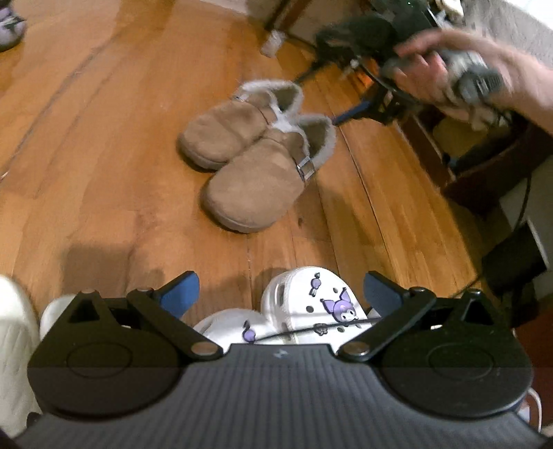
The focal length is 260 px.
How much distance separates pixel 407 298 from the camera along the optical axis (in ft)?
0.29

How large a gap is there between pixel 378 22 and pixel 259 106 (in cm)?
19.4

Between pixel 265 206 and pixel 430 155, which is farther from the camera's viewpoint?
pixel 430 155

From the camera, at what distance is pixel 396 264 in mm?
444

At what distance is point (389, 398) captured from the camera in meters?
0.04

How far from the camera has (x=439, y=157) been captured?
769mm

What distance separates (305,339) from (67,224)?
0.27 m

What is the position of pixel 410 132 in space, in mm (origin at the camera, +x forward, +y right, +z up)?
(896, 516, 335)

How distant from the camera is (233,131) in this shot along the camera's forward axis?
30.8cm

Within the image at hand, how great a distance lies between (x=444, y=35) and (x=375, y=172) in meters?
0.46

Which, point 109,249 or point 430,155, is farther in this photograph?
point 430,155

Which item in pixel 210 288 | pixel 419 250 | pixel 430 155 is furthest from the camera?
pixel 430 155

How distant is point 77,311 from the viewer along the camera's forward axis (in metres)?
0.07

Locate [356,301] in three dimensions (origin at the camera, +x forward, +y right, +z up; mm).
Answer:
(268, 84, -95)

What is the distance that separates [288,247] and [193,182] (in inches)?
6.07

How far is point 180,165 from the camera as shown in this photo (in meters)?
0.33

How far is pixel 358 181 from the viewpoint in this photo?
1.740 ft

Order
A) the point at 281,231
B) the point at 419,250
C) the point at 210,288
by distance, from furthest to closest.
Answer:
the point at 419,250 > the point at 281,231 > the point at 210,288

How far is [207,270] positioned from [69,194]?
0.19 metres

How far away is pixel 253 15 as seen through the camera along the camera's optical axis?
931mm

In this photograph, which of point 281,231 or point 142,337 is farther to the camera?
point 281,231

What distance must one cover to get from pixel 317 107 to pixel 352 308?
1.800 ft

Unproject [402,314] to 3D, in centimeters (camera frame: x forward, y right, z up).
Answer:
(7.3, 4.0, -3.2)
